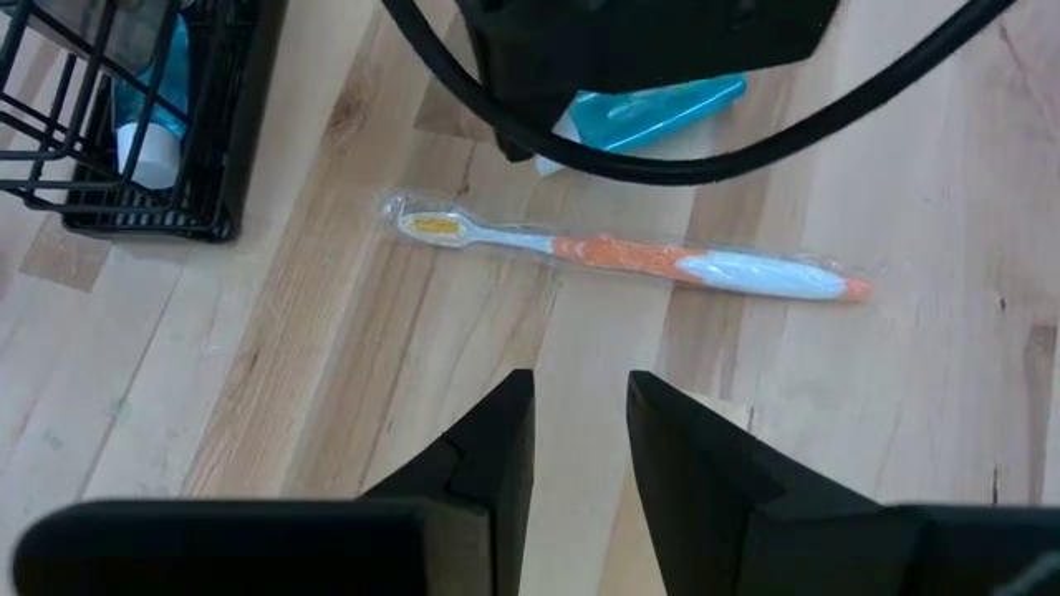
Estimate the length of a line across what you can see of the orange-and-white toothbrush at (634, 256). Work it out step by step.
True span ≈ 19.2 cm
Opposite edges: (396, 223), (868, 290)
Apparent span = √((868 − 396)² + (290 − 223)²) = 477 px
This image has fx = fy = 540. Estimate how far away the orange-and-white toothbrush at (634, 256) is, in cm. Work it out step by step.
Distance = focal length × true span / apparent span = 540 × 19.2 / 477 = 21.7 cm
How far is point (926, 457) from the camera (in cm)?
18.4
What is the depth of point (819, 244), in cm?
20.7
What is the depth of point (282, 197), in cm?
25.1
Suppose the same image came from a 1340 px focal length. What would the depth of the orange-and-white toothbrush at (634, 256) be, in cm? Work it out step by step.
Distance = focal length × true span / apparent span = 1340 × 19.2 / 477 = 53.9 cm
